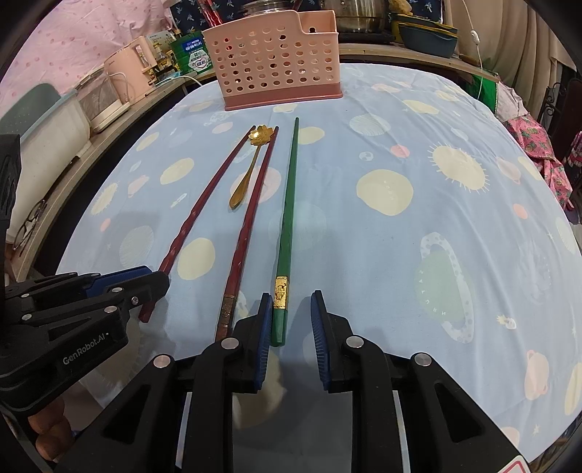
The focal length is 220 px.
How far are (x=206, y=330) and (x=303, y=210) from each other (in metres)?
0.105

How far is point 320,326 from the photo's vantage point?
0.091 m

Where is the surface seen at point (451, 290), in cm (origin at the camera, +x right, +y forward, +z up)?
(9.7, 11.1, -2.8)

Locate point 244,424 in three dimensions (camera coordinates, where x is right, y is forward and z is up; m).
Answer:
(-0.026, 0.090, -0.096)

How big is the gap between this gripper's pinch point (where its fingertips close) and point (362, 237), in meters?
0.062

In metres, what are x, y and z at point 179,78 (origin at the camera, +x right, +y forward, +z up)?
(-0.369, 0.521, 0.544)

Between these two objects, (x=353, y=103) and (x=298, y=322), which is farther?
(x=353, y=103)

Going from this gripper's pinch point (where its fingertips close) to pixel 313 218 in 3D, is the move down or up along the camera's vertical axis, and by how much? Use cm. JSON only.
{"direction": "up", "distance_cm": 5.5}

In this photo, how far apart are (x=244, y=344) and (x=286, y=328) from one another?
0.137ft

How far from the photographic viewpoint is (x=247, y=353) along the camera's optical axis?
2.93 inches

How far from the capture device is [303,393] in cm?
9.7

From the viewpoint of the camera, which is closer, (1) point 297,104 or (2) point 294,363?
(2) point 294,363

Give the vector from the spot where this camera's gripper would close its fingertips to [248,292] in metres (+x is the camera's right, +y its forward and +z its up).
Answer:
(-0.028, 0.004, 0.007)

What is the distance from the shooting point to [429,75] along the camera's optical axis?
346 millimetres

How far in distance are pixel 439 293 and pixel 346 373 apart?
0.278 feet

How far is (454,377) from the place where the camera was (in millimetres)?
83

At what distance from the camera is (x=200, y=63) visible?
0.573m

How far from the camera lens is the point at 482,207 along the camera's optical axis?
0.136m

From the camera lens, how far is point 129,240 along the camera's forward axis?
182 mm

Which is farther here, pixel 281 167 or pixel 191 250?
pixel 281 167

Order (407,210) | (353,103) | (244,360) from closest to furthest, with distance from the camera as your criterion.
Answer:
(244,360) < (407,210) < (353,103)

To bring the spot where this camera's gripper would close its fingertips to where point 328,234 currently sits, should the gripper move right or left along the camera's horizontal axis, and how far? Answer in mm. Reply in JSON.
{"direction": "right", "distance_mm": 22}

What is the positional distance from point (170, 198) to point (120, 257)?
3.11 inches

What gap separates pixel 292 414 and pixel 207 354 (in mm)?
61

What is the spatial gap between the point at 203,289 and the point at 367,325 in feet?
0.344

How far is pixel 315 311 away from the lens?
0.105 metres

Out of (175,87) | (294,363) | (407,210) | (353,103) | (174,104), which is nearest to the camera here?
(294,363)
